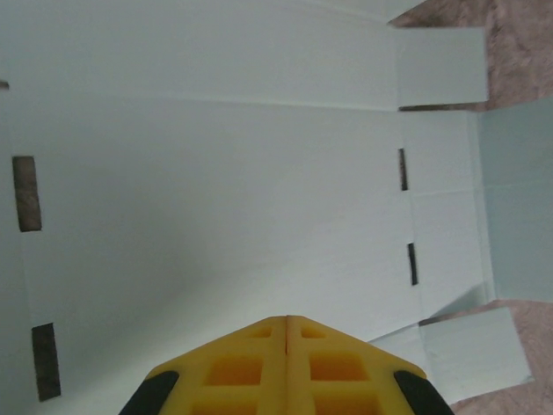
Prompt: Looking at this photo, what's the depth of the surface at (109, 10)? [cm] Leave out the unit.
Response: 10

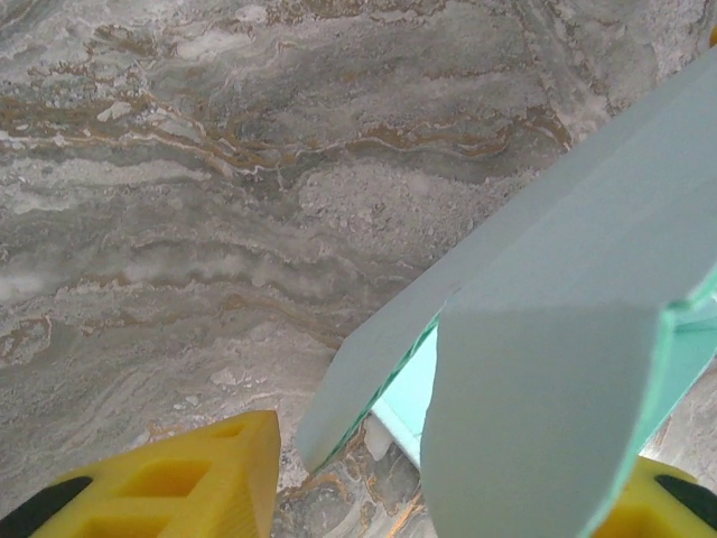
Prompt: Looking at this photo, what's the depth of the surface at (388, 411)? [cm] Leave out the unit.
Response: 19

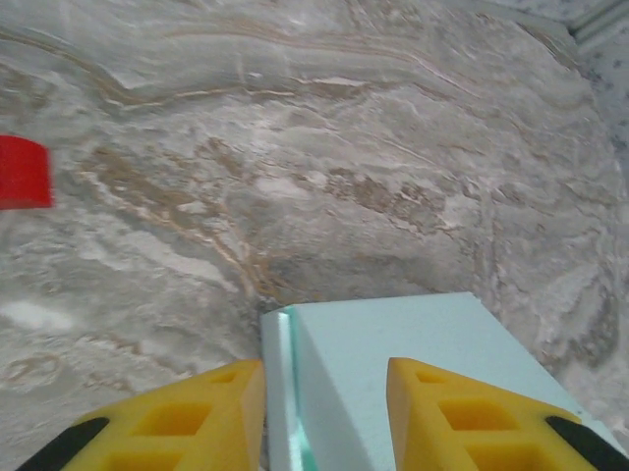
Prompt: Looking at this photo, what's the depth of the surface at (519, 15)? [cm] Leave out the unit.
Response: 50

